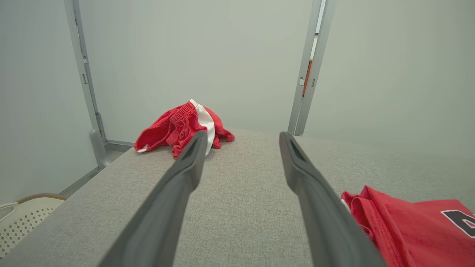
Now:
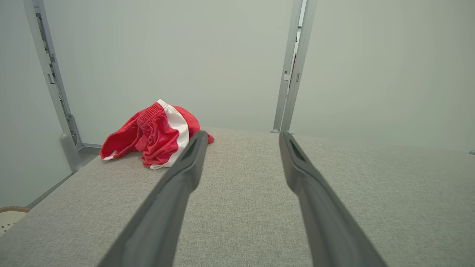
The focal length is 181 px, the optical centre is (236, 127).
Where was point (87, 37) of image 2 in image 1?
[116, 41]
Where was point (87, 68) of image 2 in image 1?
[115, 70]
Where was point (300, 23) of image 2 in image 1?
[317, 30]
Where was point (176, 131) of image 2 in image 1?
[205, 128]
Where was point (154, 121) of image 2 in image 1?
[187, 118]
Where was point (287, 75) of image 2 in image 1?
[303, 80]
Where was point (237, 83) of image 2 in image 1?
[254, 87]
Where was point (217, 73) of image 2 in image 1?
[235, 77]
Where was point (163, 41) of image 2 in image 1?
[186, 47]
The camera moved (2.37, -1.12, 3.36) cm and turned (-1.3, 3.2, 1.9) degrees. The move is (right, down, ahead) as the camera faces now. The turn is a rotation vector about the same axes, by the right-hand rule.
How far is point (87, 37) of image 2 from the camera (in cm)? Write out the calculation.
Same point in image 1: (116, 41)
Lens distortion: too large to triangulate
Depth by eye ~ 72.0 cm
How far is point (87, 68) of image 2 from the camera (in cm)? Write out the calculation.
Same point in image 1: (115, 70)
Lens distortion: too large to triangulate
Depth by eye ~ 77.4 cm
